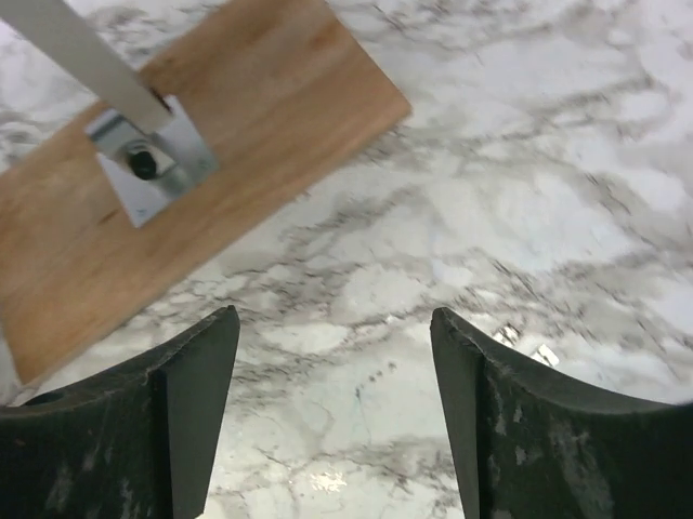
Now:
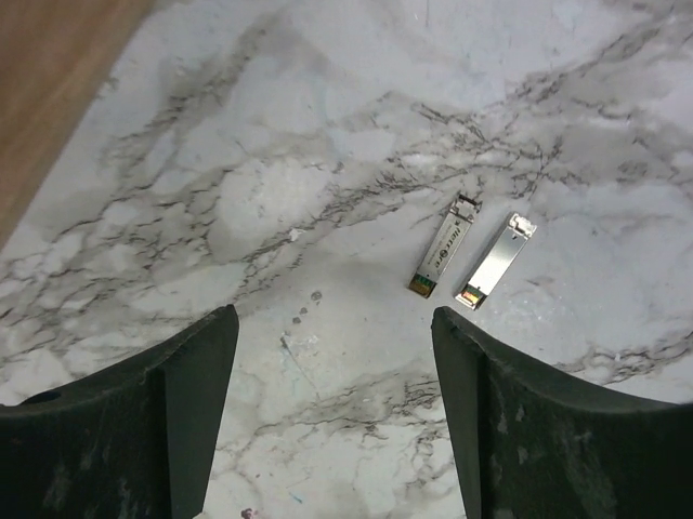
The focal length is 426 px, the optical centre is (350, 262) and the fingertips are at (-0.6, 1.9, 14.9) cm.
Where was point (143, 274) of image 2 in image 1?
[278, 315]
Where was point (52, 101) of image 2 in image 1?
[269, 196]
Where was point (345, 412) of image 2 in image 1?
[386, 461]
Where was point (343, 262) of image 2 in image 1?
[417, 347]
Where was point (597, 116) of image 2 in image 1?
[611, 298]
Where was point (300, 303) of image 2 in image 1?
[379, 367]
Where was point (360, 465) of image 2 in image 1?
[384, 511]
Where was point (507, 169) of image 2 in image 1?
[544, 316]
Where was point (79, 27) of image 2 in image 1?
[303, 163]
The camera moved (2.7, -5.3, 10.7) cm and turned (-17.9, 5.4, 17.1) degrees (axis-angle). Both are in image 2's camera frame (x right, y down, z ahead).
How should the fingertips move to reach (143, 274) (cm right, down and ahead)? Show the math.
Match in image 1: (278, 315)
Lens distortion: small
With the camera's turn undone = (278, 315) rotated by (17.9, -5.4, -17.1) degrees = (235, 208)
Disparity in x = 235 − 143 = 92 px
Pixels from centre = 235 − 350 = -115 px
Depth = (focal length × move right − pixels from centre × move ahead) ÷ disparity = (426 × 2.7 − (-115) × 10.7) ÷ 92 = (1150.2 − (-1230.5)) ÷ 92 = 2380.7 ÷ 92 = 25.9 cm
Right of the camera = (x − centre x) × depth ÷ focal length = (143 − 350) × 25.9 ÷ 426 = -12.6 cm
Down from the camera = (y − centre y) × depth ÷ focal length = (274 − 262) × 25.9 ÷ 426 = 0.7 cm
Offset = (right, down, depth) − fingertips = (-12.6, 0.7, 25.9) − (-0.6, 1.9, 14.9) = (-12.0, -1.2, 11.0) cm
Would the fingertips close on that exact spot? no
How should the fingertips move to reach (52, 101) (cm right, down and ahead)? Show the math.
Match in image 1: (269, 196)
Lens distortion: small
With the camera's turn undone = (269, 196) rotated by (17.9, -5.4, -17.1) degrees = (177, 84)
Disparity in x = 177 − 52 = 125 px
Pixels from centre = 177 − 350 = -173 px
Depth = (focal length × move right − pixels from centre × move ahead) ÷ disparity = (426 × 2.7 − (-173) × 10.7) ÷ 125 = (1150.2 − (-1851.1)) ÷ 125 = 3001.3 ÷ 125 = 24.0 cm
Right of the camera ≈ -17.0 cm
Down from the camera ≈ -9.3 cm
Offset = (right, down, depth) − fingertips = (-17.0, -9.3, 24.0) − (-0.6, 1.9, 14.9) = (-16.4, -11.2, 9.1) cm
Would the fingertips close on that exact spot? no
